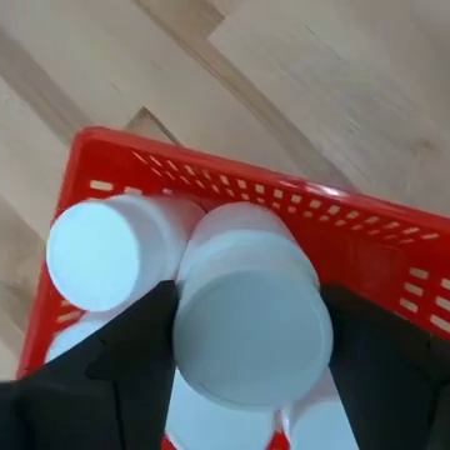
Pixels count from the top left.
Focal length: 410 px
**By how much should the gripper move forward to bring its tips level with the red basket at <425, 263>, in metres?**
0.055 metres

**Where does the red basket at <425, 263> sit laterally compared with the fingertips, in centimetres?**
7.7 centimetres right

